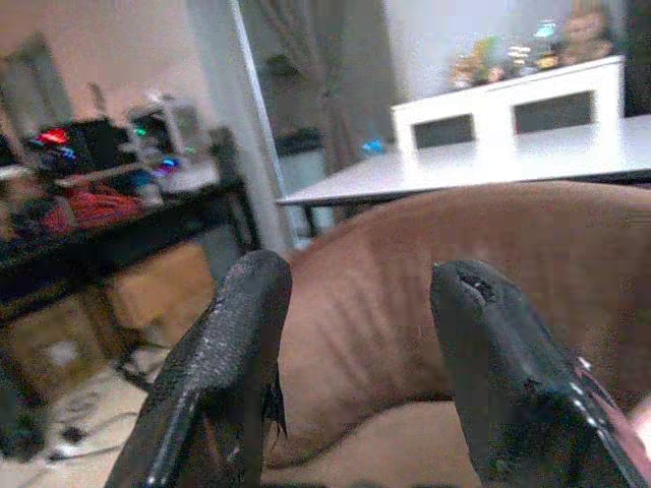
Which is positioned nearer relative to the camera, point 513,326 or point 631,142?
point 513,326

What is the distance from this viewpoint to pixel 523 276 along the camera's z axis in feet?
2.299

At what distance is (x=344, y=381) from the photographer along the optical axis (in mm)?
750

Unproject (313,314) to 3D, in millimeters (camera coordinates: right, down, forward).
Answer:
(-28, 131, 745)

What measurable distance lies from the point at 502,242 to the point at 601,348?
22.0cm

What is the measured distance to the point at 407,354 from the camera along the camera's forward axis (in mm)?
777

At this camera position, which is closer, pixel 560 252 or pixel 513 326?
pixel 513 326

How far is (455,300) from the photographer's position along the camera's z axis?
0.273 feet

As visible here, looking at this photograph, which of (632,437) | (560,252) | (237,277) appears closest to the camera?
(632,437)

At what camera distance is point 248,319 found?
2.70 inches

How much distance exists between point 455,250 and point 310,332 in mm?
304

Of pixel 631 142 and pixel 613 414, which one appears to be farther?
pixel 631 142

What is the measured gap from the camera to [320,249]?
0.818 metres

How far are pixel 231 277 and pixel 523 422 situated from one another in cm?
5.6

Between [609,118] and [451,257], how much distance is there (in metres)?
0.878

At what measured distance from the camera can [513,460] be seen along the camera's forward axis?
66 millimetres

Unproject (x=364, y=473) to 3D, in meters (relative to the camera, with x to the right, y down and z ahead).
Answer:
(0.056, 0.365, 0.647)

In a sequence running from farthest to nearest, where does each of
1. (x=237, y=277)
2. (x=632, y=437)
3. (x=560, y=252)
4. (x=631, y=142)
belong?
(x=631, y=142) → (x=560, y=252) → (x=237, y=277) → (x=632, y=437)

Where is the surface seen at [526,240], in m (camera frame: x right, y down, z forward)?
(0.340, -0.002, 0.710)

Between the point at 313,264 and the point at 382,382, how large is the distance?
0.260m

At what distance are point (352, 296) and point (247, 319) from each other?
0.716m

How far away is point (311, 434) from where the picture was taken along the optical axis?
70.8 cm

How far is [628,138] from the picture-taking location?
963 mm
